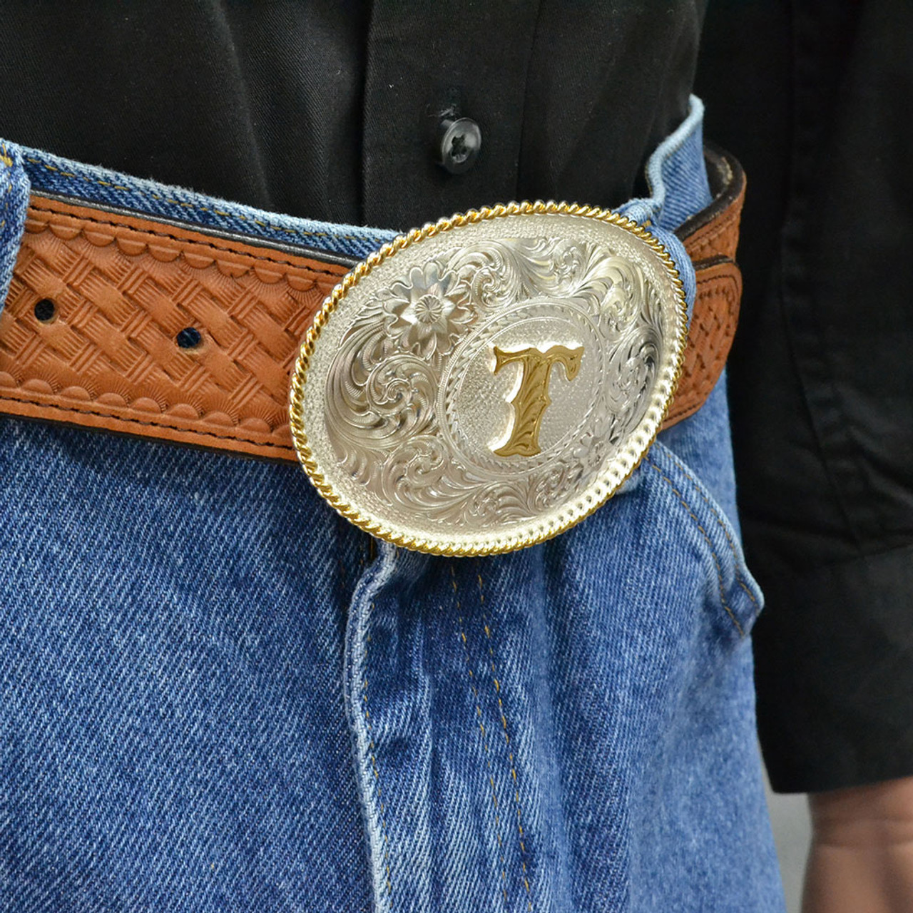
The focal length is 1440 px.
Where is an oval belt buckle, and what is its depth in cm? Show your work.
Location: (488, 375)
Edges: (313, 479), (675, 268)
Apparent size = √((675 - 313)² + (479 - 268)²) = 419 px
Physical size ≈ 9.7 cm
Distance from the camera = focal length × physical size / apparent size = 1440 × 9.7 / 419 = 33.3 cm
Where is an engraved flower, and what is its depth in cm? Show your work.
Location: (427, 310)
Edges: (423, 357), (433, 261)
Apparent size = √((433 - 423)² + (357 - 261)²) = 97 px
Physical size ≈ 2.1 cm
Distance from the camera = focal length × physical size / apparent size = 1440 × 2.1 / 97 = 31.2 cm
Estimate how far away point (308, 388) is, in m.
0.314
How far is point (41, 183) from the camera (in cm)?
30.2
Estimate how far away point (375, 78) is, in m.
0.330
